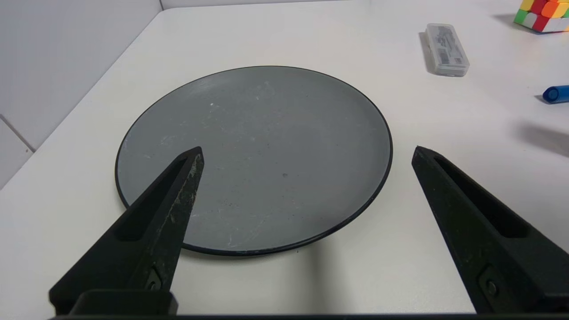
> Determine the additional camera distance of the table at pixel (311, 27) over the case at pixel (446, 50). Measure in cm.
That's about 9.8 centimeters.
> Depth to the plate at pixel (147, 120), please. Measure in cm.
Close to 26.4 centimeters.
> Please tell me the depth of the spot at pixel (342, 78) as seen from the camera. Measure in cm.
Somewhere near 34.3 centimeters.
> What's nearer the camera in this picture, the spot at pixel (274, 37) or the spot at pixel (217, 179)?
Going with the spot at pixel (217, 179).
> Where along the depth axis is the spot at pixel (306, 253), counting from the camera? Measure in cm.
19.0 centimeters or so.
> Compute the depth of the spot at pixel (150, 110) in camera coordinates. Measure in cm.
Maybe 27.1 centimeters.
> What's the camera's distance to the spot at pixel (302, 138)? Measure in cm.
25.8 centimeters from the camera.
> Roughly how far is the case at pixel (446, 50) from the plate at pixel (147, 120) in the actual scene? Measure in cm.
Roughly 35.8 centimeters in a straight line.
